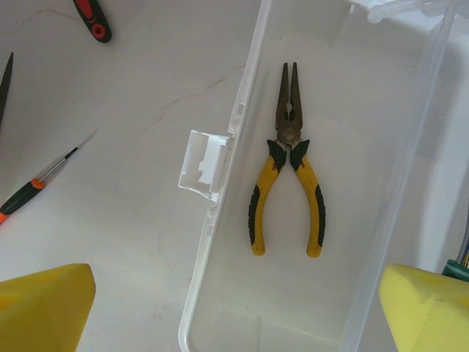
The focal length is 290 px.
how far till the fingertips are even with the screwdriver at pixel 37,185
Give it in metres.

Still 0.165 m.

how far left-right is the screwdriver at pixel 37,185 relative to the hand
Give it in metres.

About 0.188 m left.

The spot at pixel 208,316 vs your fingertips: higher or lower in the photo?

In the photo, the spot at pixel 208,316 appears lower than the fingertips.

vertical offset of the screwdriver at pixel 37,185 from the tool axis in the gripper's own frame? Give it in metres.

Move the gripper 0.056 m down.

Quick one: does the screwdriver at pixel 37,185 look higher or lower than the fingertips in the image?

The screwdriver at pixel 37,185 is higher in the image.

